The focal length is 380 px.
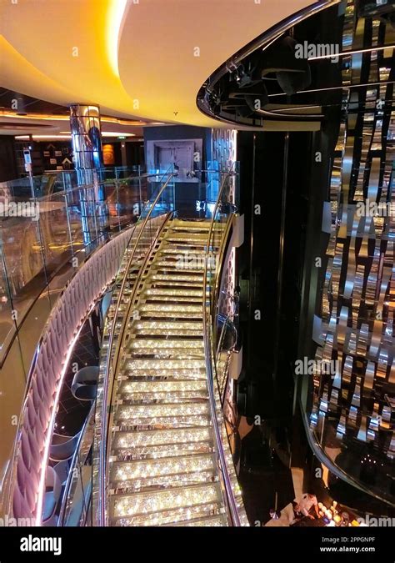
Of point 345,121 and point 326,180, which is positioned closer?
point 345,121

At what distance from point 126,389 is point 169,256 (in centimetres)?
335

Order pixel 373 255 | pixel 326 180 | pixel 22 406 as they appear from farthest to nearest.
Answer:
pixel 326 180
pixel 373 255
pixel 22 406

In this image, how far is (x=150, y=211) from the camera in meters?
7.48

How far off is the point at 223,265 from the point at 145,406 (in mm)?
3562

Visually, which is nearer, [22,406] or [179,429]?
[22,406]

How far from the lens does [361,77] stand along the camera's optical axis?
203 inches

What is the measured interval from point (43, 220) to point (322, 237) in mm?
5024

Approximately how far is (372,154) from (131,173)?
693 centimetres

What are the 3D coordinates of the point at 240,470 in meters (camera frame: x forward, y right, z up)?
(11.21, 1.28, -5.62)

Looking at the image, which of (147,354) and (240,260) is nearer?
(147,354)

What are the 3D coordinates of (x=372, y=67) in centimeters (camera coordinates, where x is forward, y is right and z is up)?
(503, 233, 286)

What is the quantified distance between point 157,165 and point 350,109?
7.77m

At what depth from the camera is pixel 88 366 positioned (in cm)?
942

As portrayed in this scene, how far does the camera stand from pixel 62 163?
64.6 feet

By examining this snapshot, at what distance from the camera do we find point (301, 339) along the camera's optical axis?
9.06m

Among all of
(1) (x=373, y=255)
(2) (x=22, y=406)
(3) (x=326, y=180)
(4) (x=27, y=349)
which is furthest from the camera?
(3) (x=326, y=180)

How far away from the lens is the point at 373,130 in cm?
545

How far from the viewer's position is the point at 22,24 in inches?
117

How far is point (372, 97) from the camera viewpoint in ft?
17.9

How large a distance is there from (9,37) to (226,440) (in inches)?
182

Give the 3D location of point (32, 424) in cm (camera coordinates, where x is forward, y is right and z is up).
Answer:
(415, -182, -157)

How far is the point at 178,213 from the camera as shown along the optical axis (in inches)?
382
